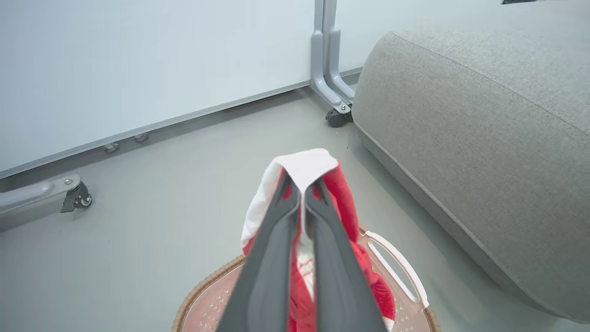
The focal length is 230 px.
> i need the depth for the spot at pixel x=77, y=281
About 43.2 cm from the camera.
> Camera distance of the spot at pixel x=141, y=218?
The spot at pixel x=141, y=218 sits about 52.3 cm away.
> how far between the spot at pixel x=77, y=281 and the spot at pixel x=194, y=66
About 54.9 cm, straight-line.
